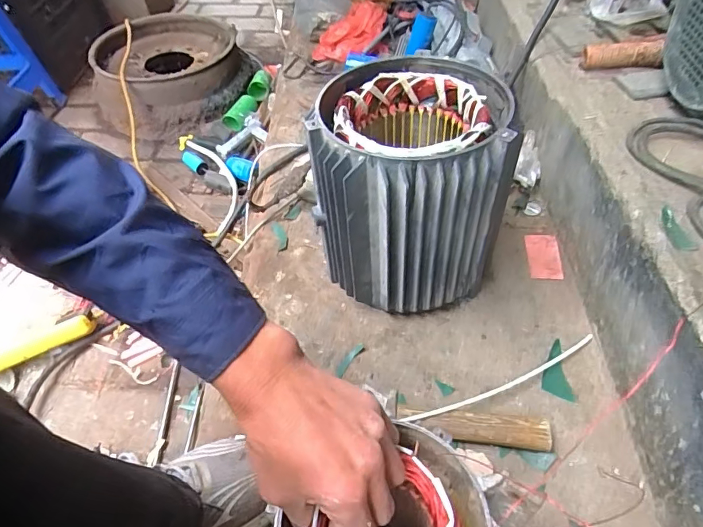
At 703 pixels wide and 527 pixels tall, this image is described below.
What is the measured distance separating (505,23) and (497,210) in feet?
2.267

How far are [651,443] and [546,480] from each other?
118mm

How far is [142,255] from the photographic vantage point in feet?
0.901

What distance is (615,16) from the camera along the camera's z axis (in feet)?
2.795

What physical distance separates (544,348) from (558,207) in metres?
0.253

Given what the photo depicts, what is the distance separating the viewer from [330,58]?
1.124 m

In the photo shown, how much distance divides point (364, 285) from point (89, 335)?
545mm

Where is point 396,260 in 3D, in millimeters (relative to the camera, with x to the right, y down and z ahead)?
(55, -4, 556)

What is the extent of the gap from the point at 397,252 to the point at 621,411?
332 mm

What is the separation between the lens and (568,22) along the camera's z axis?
0.920 meters

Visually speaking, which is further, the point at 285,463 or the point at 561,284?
the point at 561,284

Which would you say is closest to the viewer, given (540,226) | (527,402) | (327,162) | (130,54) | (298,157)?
(327,162)

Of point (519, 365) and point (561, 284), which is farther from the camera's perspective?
point (561, 284)

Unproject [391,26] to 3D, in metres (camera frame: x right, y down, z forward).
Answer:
(0.106, -0.637, 1.230)

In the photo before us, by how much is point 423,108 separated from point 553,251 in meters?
0.314

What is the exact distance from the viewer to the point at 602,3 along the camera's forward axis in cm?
87.0

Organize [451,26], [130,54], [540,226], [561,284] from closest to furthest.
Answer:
[561,284] → [540,226] → [451,26] → [130,54]

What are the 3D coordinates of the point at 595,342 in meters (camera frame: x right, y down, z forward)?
(0.328, 0.107, 0.609)

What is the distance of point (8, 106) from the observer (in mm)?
265

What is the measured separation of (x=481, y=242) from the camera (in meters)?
0.574

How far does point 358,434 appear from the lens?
0.969ft

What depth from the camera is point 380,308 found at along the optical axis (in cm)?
66.6

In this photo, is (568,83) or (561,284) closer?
(561,284)
